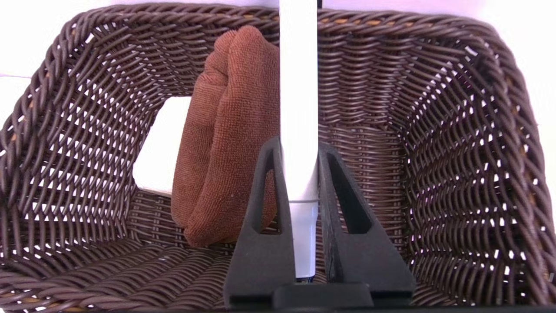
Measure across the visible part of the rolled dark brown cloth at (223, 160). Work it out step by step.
Physical size ≈ 13.8 cm
Edge pixels: (201, 247), (257, 28)
Apparent size = √((257 − 201)² + (247 − 28)²) = 226 px
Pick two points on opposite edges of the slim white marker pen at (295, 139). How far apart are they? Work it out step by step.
Physical size ≈ 1.7 cm
Edge pixels: (280, 139), (317, 139)
Apparent size = 317 − 280 = 37 px
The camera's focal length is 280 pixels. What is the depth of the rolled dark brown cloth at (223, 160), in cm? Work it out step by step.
Depth = focal length × physical size / apparent size = 280 × 13.8 / 226 = 17.1 cm
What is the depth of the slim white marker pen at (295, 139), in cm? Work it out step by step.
Depth = focal length × physical size / apparent size = 280 × 1.7 / 37 = 12.9 cm
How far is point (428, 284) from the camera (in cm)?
18.1
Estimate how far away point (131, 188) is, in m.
0.245
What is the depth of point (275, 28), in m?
0.193
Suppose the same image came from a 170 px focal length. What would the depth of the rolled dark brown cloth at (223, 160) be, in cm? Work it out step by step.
Depth = focal length × physical size / apparent size = 170 × 13.8 / 226 = 10.4 cm
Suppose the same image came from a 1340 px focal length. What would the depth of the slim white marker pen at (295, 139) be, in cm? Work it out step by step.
Depth = focal length × physical size / apparent size = 1340 × 1.7 / 37 = 61.6 cm
